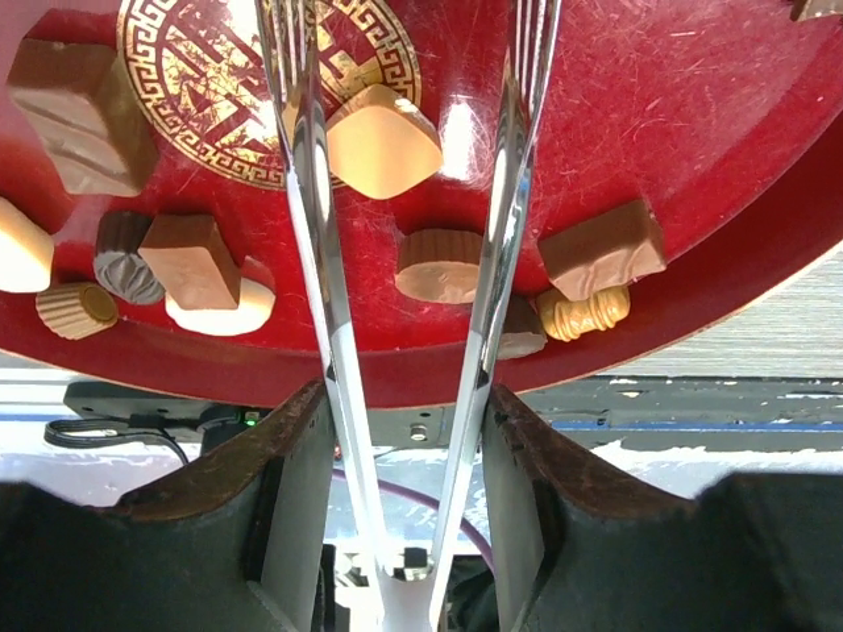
Right or left: which direction should I push the red plate at (704, 88) to close its gap with the photo's centre line?

left

A puck slides from the red plate at (704, 88) horizontally toward the left border of the image. Will it go over the image's central vertical line?

yes

